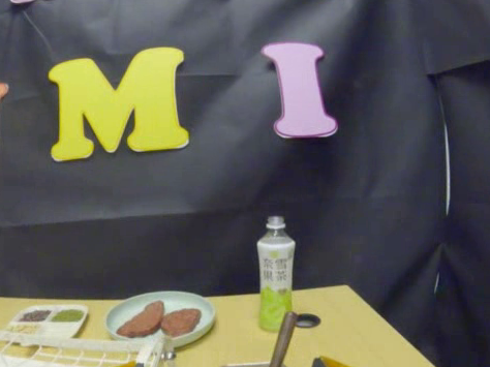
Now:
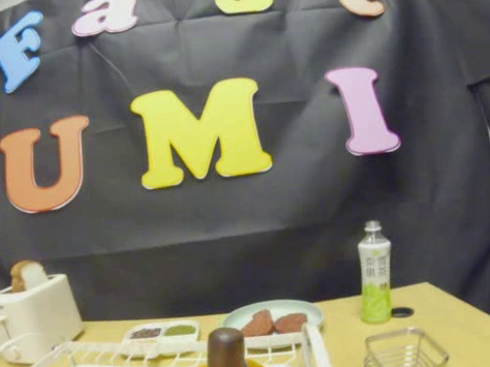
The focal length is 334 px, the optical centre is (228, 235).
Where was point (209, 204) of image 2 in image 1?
[119, 180]
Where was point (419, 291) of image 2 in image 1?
[333, 296]
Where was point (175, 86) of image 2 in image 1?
[97, 54]
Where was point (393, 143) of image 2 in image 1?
[328, 127]
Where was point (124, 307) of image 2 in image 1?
[26, 284]
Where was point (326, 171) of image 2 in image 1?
[248, 152]
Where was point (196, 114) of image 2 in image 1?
[114, 83]
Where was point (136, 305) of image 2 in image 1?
[38, 282]
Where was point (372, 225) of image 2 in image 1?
[275, 222]
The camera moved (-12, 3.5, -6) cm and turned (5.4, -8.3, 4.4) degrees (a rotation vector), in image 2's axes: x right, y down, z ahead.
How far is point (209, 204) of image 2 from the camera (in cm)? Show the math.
In image 1: (119, 180)
Lens distortion: too large to triangulate
Estimated depth ≈ 86.7 cm
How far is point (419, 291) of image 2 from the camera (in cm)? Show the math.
In image 1: (333, 296)
Lens distortion: too large to triangulate
Estimated depth ≈ 75.7 cm
